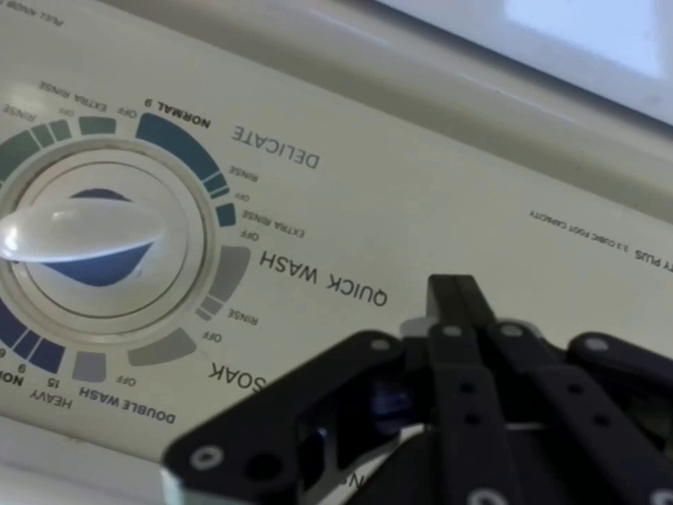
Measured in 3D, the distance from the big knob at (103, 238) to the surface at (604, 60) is 18.4 cm.
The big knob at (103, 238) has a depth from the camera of 15.0 cm.
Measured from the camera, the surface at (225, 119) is 18.7 cm away.
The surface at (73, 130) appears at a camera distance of 18.0 cm.
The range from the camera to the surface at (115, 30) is 18.8 cm.
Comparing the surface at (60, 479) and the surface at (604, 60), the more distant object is the surface at (604, 60).
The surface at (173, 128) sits 18.5 cm from the camera.
